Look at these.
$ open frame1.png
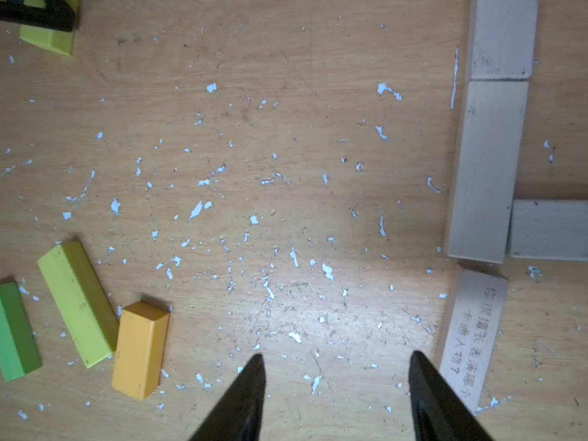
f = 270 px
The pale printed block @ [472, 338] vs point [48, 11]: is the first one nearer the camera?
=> yes
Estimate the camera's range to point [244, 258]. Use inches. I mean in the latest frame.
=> I'd say 7.7 inches.
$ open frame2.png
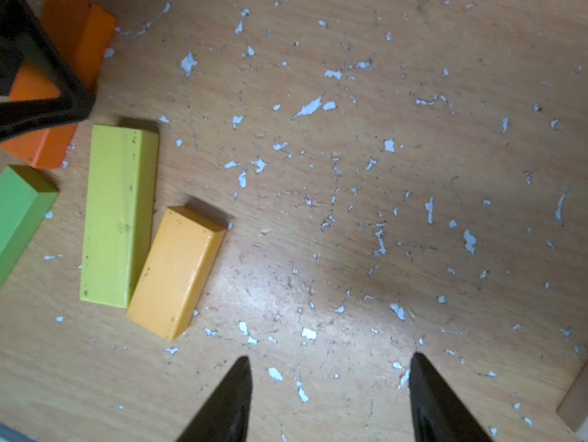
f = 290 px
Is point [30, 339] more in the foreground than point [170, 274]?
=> no
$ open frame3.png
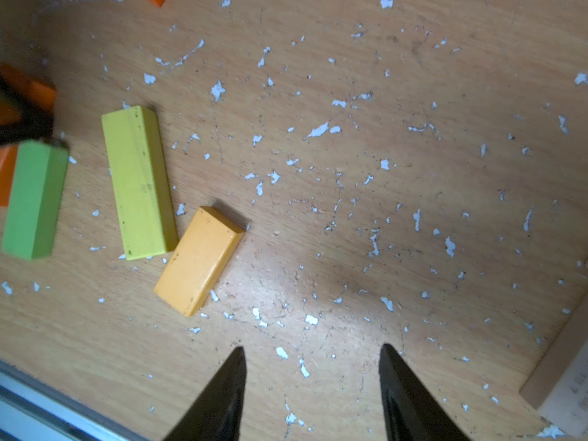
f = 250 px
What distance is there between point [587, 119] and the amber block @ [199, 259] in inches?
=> Looks like 9.4 inches.
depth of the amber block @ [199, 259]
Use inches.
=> 6.1 inches from the camera.
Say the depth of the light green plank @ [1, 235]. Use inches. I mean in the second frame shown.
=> 7.2 inches.
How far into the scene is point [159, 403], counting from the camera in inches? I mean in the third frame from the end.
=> Depth: 9.1 inches.
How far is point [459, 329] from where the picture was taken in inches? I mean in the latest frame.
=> Looks like 5.7 inches.
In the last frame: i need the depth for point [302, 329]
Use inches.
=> 6.4 inches or so.
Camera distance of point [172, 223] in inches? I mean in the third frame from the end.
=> It's 8.4 inches away.
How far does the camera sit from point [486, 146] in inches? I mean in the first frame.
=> Close to 5.0 inches.
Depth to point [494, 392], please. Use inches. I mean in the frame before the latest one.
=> 5.7 inches from the camera.
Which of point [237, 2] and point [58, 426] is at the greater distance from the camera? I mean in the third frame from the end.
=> I think point [58, 426].
